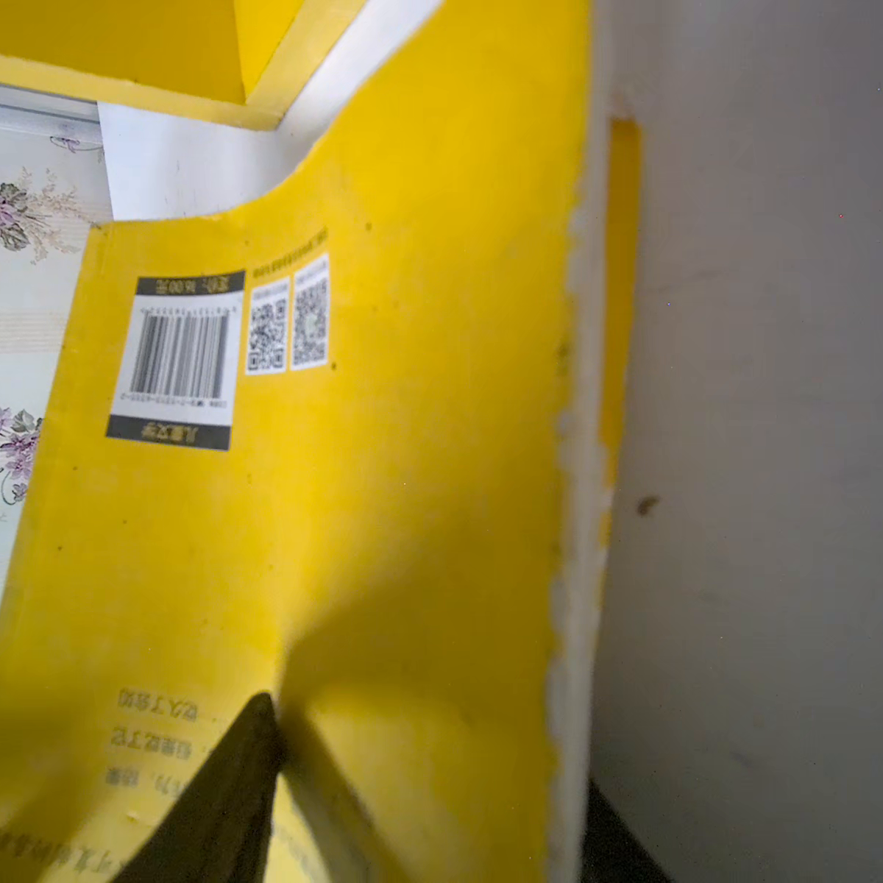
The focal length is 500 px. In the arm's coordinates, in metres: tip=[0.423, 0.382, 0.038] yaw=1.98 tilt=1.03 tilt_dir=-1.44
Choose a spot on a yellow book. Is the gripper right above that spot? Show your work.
Yellow book: pixel (319, 498)
Where the gripper would land: (380, 720)
Error right in the image ≈ -0.006 m
Error up in the image ≈ 0.042 m
Image right, in the arm's axes = (cos(yaw), sin(yaw)) = (cos(1.98), sin(1.98)) = (-0.398, 0.917)
Image up, in the arm's axes = (-sin(yaw), cos(yaw)) = (-0.917, -0.398)
Move = error right × image right + error up × image up = -0.006 × (-0.398, 0.917) + 0.042 × (-0.917, -0.398) = (-0.036, -0.022) m
Goal = tip + move = (0.423, 0.382) + (-0.036, -0.022) = (0.387, 0.360) m
Length of the move = √((-0.036)² + (-0.022)²) = 0.042 m
Lined up (within 0.02 m)? 0.042 ≥ 0.02, so no
